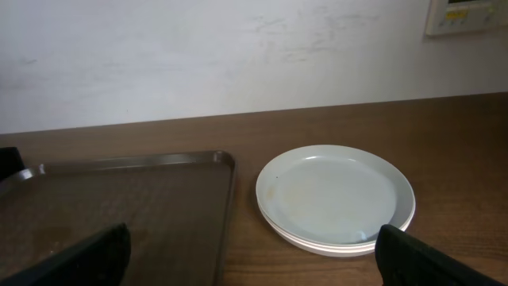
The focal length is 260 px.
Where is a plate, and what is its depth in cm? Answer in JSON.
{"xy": [334, 191], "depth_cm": 34.0}
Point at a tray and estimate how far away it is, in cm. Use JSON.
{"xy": [164, 193], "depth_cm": 38.6}
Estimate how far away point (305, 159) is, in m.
0.40
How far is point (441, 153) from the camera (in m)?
0.40
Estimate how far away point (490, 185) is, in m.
0.33
